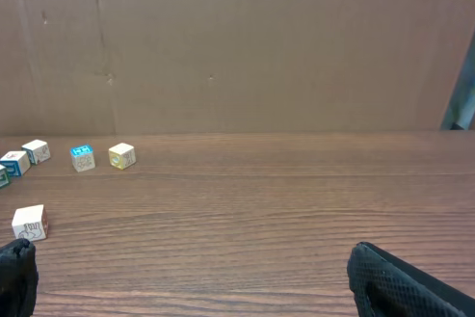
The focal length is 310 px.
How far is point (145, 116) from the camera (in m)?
0.628
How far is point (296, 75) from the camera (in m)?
0.592
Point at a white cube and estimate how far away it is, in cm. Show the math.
Position in the image: (14, 161)
Endpoints: (9, 152), (24, 172)
Size in pixels = √((24 - 9)² + (172 - 152)²) = 25 px
Real size ≈ 3.9 cm
Depth = focal length · real size / size in pixels = 310 · 3.9 / 25 = 48.4 cm
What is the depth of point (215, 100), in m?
0.612
